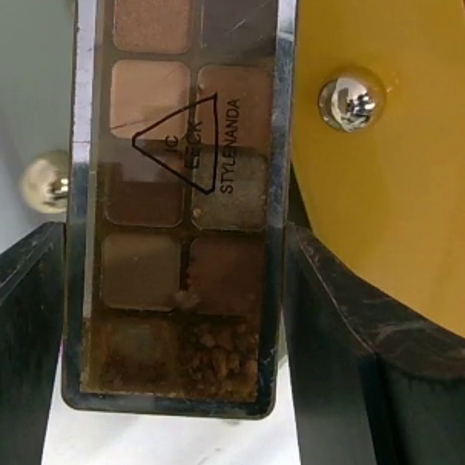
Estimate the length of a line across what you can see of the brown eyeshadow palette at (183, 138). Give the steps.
True size ≈ 5.1 cm
Endpoints: (73, 133), (287, 144)
Size in pixels = √((287 − 73)² + (144 − 133)²) = 214 px
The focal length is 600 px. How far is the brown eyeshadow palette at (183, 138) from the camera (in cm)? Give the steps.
Depth = focal length × true size / size in pixels = 600 × 5.1 / 214 = 14.3 cm
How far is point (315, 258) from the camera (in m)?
0.116
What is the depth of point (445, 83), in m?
0.190
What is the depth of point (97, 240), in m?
0.144
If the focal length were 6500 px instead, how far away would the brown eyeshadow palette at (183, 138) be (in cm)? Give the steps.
Depth = focal length × true size / size in pixels = 6500 × 5.1 / 214 = 154.9 cm
